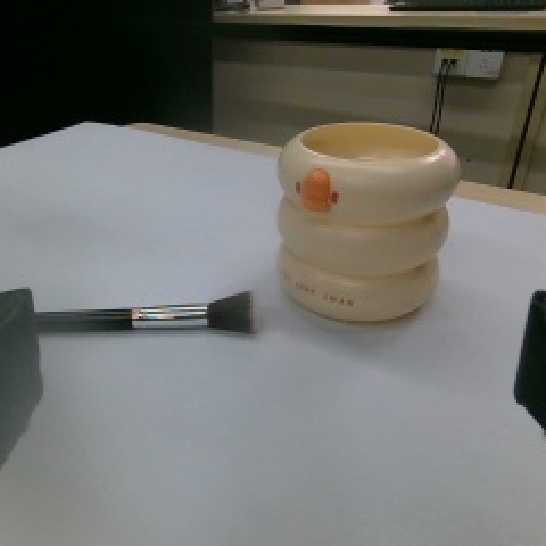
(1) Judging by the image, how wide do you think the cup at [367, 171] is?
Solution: Approximately 94 millimeters.
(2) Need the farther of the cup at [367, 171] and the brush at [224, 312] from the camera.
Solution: The brush.
